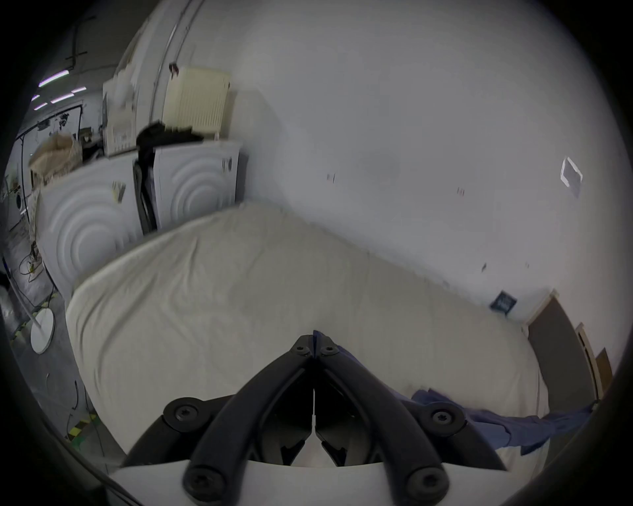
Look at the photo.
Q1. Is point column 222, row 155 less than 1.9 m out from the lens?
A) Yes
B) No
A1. A

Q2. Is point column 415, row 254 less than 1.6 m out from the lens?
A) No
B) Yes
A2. B

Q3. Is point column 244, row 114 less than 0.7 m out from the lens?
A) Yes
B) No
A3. B

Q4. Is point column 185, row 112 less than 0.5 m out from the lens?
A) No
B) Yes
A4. A

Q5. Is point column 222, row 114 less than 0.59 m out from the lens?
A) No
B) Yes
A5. A

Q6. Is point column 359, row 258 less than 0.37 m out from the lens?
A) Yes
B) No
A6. B

